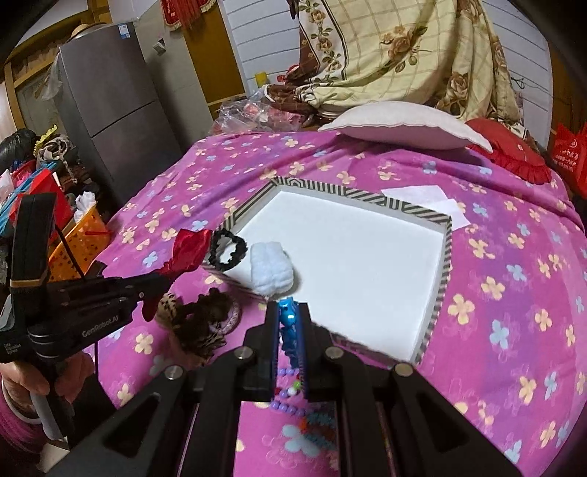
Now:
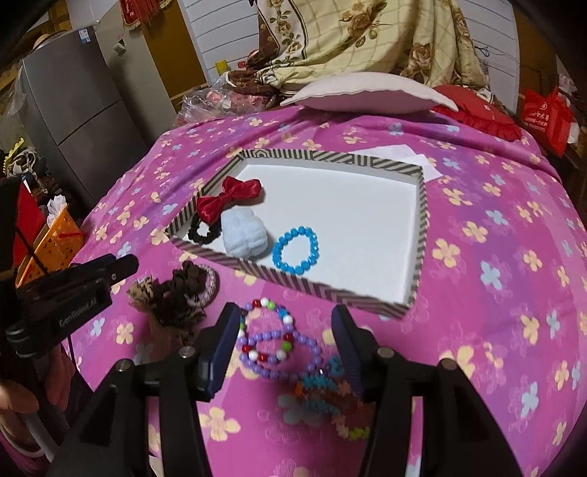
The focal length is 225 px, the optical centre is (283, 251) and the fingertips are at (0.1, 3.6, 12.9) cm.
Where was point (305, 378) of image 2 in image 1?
[310, 415]
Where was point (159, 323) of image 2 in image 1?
[180, 345]
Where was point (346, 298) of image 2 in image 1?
[359, 349]
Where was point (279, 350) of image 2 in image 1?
[290, 386]
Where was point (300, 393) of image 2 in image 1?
[304, 426]
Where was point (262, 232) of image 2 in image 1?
[290, 272]
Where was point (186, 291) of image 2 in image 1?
[210, 317]
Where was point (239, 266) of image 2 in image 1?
[263, 301]
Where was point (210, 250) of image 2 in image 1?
[238, 283]
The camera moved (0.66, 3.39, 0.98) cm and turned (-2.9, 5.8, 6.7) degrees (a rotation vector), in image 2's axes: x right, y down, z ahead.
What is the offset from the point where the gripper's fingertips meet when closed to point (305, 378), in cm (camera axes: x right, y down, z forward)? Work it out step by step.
In image 1: (310, 415)
Lens distortion: too large to triangulate
Depth by eye ≈ 16.9 cm
Right of the camera ≈ 1.9 cm
Down from the camera ≈ 10.9 cm
Offset = (right, down, depth) - fingertips = (1.9, 10.9, 16.9) - (0.1, 3.6, 12.9) = (1.8, 7.3, 4.0) cm
Between the fingers? no
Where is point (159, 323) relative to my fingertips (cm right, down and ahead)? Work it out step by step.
In image 1: (180, 345)
Lens distortion: too large to triangulate
Depth by eye ≈ 21.7 cm
Right of the camera ≈ -13.9 cm
Down from the camera ≈ 8.1 cm
Offset = (right, down, depth) - fingertips = (-13.9, 8.1, 21.7) - (0.1, 3.6, 12.9) = (-14.0, 4.5, 8.8) cm
Between the fingers? no
